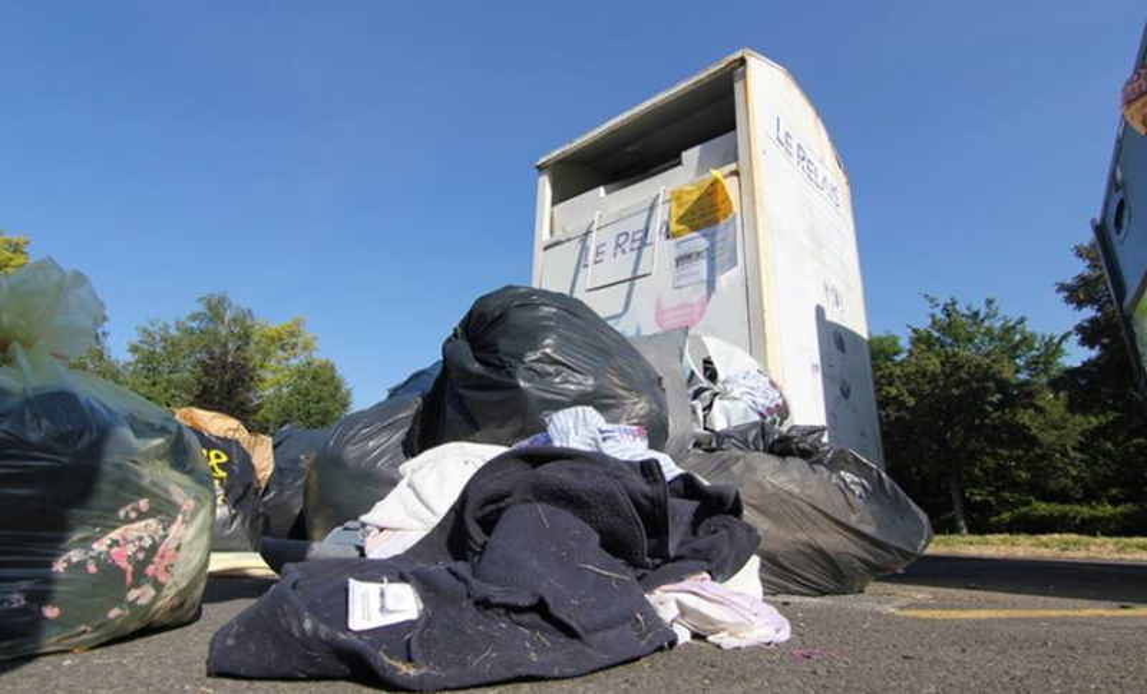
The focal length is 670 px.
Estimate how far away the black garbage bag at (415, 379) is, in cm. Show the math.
Opposite edges: (386, 397), (441, 363)
Actual size ≈ 30.0 cm
Size in pixels = √((441 - 386)² + (397 - 363)²) = 65 px
Distance = focal length · actual size / size in pixels = 670 · 30.0 / 65 = 309.2 cm
